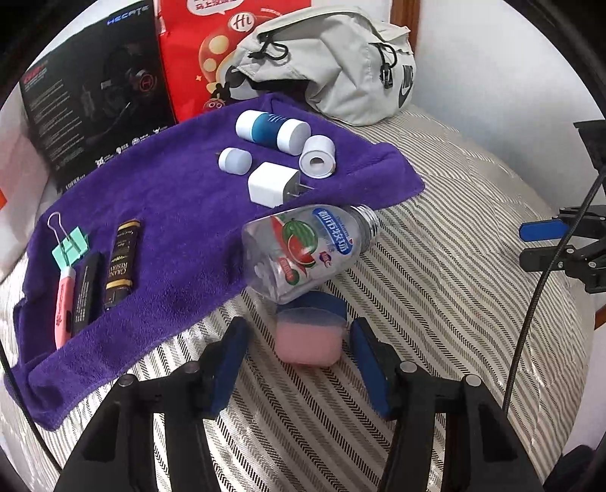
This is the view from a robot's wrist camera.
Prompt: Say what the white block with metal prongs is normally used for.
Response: Charging electronic devices

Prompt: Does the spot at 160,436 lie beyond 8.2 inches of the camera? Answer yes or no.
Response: No.

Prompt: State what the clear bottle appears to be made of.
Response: It appears to be made of transparent plastic.

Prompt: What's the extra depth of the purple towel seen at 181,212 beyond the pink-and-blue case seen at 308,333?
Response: Approximately 2.5 inches.

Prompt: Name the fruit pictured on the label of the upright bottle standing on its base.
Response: The bottle with fruit on its label is lying on its side, not standing upright, and the label shows a watermelon.

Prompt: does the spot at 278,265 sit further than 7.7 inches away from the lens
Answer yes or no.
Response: No.

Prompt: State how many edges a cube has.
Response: A cube has twelve edges.

